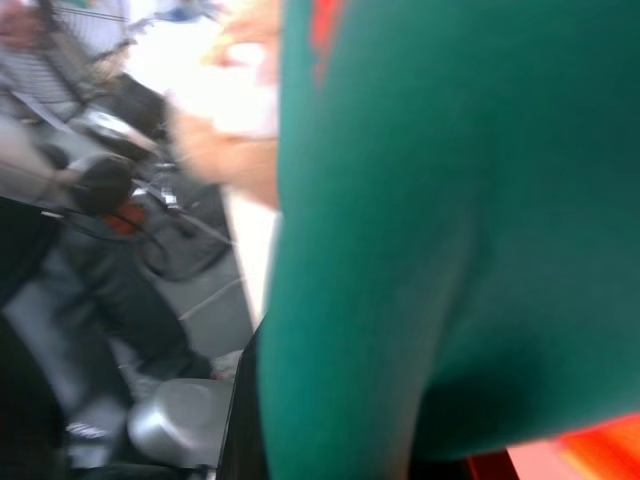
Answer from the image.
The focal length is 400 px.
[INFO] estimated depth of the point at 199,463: 14.8 in.
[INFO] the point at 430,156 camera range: 2.2 in.
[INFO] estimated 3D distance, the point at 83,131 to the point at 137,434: 12.1 in.
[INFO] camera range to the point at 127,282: 32.9 in.
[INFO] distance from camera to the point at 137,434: 15.4 in.
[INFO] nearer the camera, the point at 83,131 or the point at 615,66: The point at 615,66.
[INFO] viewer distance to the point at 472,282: 2.3 in.
